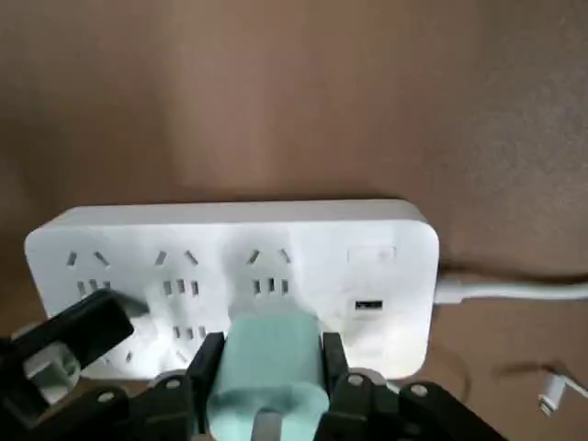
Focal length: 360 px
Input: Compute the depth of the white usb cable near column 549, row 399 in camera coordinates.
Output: 19.3 centimeters
